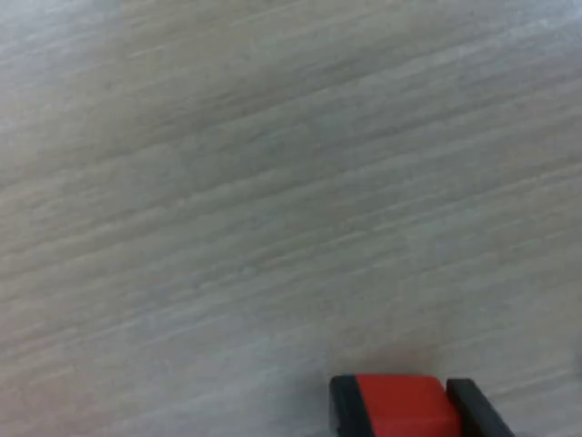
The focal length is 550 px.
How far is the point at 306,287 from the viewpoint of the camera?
0.546 feet

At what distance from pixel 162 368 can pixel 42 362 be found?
0.036m

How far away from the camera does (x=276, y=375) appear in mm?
172

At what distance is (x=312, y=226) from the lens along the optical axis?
6.39 inches

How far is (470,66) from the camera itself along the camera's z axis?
0.504ft

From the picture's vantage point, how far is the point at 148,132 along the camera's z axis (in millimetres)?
156

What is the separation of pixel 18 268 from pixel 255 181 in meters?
0.074

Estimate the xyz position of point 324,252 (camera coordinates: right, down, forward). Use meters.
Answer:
(0.010, 0.010, 0.164)

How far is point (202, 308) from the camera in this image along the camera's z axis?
167mm

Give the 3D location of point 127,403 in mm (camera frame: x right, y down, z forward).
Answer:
(-50, 57, 174)

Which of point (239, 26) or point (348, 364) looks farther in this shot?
point (348, 364)

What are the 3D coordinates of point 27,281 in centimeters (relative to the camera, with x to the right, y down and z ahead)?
(-7.7, 1.8, 16.5)

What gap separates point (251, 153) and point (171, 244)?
0.117 feet

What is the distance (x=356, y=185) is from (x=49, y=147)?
87 millimetres

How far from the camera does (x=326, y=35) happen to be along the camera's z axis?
0.151 meters

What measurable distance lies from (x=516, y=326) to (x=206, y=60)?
12.0 cm

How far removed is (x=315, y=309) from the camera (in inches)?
6.61

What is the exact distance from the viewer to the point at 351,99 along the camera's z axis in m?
0.155

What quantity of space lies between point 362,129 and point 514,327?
0.076 m
